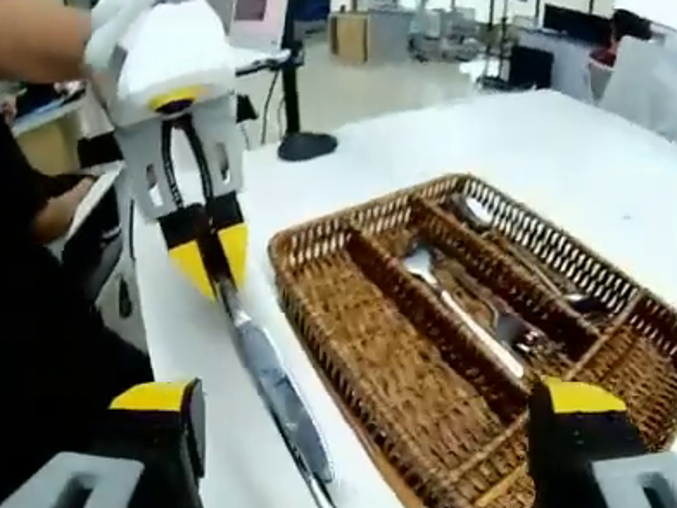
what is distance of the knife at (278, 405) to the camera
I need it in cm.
The knife at (278, 405) sits about 19.7 cm away.

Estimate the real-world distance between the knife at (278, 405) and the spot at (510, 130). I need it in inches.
My estimate is 28.1 in.

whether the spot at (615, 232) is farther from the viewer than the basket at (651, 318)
Yes.

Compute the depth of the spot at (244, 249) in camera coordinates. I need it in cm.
Approximately 24.5 cm.

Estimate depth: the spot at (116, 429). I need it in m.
Its depth is about 0.074 m.

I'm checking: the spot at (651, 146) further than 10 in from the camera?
Yes.

